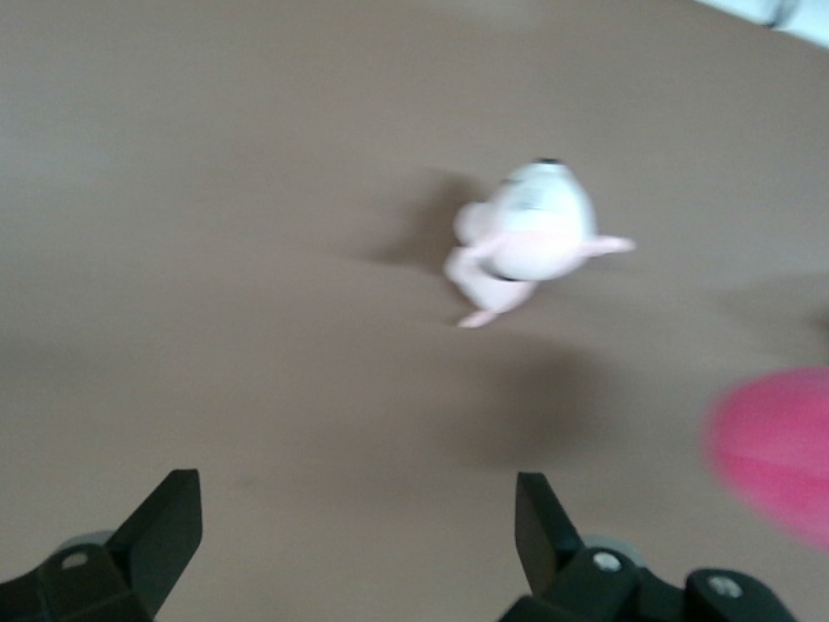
(1) Compute the lateral displacement of the toy seen at <523, 239> from the center of the fingertips. [cm] Format: JSON Count left as positive.
Solution: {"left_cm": -12.7}
(2) Estimate how much forward motion is left before the fingertips come level with the toy seen at <523, 239>. [cm] Format: JSON
Solution: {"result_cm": 32.0}
